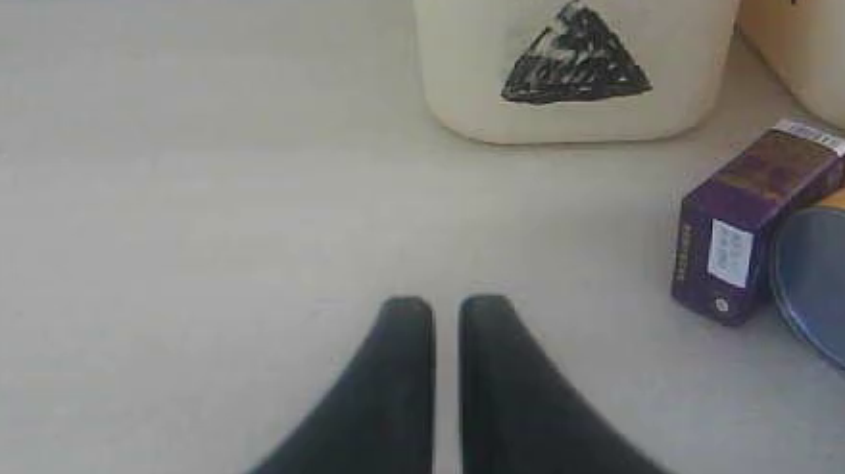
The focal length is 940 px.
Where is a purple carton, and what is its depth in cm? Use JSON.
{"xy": [751, 219], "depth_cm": 35.6}
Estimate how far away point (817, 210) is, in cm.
34.3
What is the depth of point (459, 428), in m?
0.10
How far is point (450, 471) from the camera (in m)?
0.11
